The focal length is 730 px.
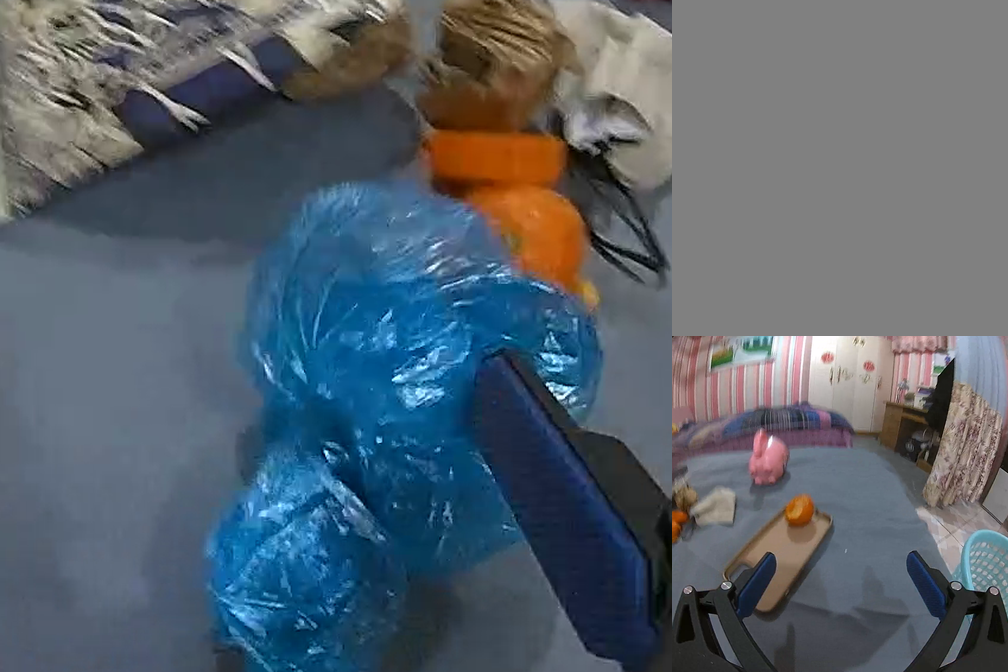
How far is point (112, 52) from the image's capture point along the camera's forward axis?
183mm

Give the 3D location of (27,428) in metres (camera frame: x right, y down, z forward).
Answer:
(-0.066, 0.023, 0.151)

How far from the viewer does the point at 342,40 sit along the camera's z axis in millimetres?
181

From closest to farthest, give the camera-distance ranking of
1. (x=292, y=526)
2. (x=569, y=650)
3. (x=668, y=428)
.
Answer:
(x=292, y=526), (x=569, y=650), (x=668, y=428)

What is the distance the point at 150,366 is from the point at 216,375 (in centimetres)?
1.5

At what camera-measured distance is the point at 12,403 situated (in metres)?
0.153

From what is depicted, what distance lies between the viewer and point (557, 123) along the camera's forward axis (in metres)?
0.225

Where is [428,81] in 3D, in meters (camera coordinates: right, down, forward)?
(0.033, -0.083, 0.235)

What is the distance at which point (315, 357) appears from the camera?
0.128m

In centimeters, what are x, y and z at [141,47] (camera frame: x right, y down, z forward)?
(-5.1, -7.7, 18.2)

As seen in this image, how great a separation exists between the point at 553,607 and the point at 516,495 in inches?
2.61

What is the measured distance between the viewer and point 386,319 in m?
0.125

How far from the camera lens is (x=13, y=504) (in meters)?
0.142

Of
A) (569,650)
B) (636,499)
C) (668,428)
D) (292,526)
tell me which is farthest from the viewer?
(668,428)

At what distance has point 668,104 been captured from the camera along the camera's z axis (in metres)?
0.238

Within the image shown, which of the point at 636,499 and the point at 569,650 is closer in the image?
the point at 636,499

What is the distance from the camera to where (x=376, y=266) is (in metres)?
0.130

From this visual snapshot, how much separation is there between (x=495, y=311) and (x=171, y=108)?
98 millimetres

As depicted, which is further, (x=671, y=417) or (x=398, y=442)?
(x=671, y=417)

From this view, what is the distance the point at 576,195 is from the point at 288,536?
0.502 ft

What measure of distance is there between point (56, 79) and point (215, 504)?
0.122 metres

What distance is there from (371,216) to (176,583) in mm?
82

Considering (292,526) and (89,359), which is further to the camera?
(89,359)
